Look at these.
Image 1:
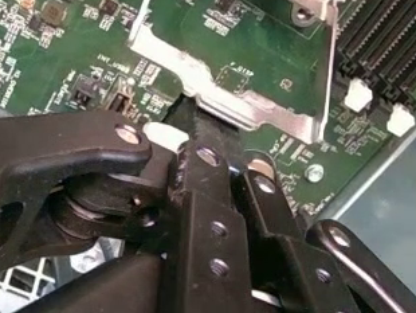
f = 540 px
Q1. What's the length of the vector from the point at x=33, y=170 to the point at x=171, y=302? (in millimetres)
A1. roughly 33 mm

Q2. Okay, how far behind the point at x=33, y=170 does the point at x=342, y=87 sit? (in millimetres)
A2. roughly 101 mm

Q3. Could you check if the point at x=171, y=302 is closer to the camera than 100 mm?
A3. yes

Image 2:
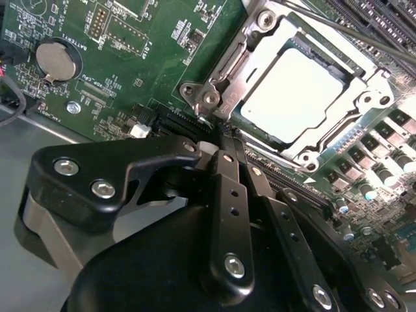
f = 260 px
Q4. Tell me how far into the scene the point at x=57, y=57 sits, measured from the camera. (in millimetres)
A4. roughly 131 mm

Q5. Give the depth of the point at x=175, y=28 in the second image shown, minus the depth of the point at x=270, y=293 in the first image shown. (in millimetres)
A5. 28 mm

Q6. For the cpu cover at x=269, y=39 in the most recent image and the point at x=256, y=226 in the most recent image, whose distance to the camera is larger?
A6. the cpu cover at x=269, y=39 in the most recent image

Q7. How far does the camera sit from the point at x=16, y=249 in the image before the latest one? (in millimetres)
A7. roughly 96 mm

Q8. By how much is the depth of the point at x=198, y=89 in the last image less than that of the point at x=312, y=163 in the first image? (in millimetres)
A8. 85 mm

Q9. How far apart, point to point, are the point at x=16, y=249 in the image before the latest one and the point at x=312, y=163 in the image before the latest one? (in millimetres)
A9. roughly 153 mm

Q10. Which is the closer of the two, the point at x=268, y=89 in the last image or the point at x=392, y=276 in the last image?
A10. the point at x=268, y=89 in the last image

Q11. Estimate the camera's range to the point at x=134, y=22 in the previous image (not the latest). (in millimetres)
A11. roughly 183 mm

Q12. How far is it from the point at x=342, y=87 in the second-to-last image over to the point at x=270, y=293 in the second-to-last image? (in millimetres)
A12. roughly 109 mm

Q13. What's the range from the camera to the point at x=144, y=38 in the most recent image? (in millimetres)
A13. roughly 130 mm

